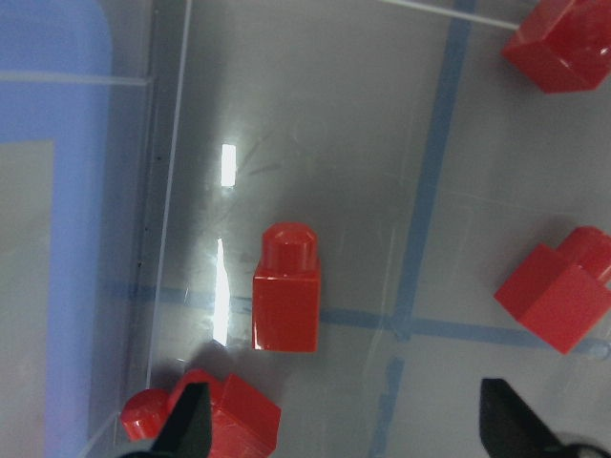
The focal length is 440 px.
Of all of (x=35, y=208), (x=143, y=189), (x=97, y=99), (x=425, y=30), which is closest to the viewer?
(x=35, y=208)

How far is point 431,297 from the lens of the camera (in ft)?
0.794

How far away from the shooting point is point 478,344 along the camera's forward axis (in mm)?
250

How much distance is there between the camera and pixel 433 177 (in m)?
0.224

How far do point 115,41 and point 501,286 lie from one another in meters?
0.218

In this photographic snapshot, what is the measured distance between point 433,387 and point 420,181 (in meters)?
0.122

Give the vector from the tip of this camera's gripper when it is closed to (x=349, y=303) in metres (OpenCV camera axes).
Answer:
(0.011, -0.017, 0.084)

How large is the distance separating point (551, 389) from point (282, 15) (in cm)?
25.1

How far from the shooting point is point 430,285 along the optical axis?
0.788 ft

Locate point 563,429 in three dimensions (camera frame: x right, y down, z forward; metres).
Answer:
(0.154, 0.120, 0.265)

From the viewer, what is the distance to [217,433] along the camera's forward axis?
22.2 centimetres

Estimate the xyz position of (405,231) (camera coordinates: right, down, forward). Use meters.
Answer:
(0.051, 0.000, 0.232)

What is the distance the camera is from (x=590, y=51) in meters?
0.165

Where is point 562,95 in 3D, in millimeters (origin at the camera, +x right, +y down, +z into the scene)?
(122, -65, 211)

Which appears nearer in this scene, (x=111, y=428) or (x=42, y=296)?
(x=42, y=296)

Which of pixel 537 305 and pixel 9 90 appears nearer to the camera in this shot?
pixel 9 90

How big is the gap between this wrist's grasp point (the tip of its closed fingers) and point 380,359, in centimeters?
9.9

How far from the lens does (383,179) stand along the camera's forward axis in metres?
0.224

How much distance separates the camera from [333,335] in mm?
249

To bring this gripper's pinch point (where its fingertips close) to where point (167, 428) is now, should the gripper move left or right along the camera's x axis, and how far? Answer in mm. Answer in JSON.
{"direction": "left", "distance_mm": 49}

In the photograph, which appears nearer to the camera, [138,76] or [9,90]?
[9,90]

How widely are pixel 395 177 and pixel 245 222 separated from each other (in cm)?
8.0

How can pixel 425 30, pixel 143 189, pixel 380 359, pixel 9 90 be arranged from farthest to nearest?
1. pixel 380 359
2. pixel 143 189
3. pixel 425 30
4. pixel 9 90

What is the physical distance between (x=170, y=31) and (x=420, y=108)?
0.404 feet

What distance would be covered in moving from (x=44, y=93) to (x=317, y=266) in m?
0.129

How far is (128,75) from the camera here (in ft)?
0.645

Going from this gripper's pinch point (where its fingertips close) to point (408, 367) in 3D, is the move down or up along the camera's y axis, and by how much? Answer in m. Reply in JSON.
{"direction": "down", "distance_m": 0.021}
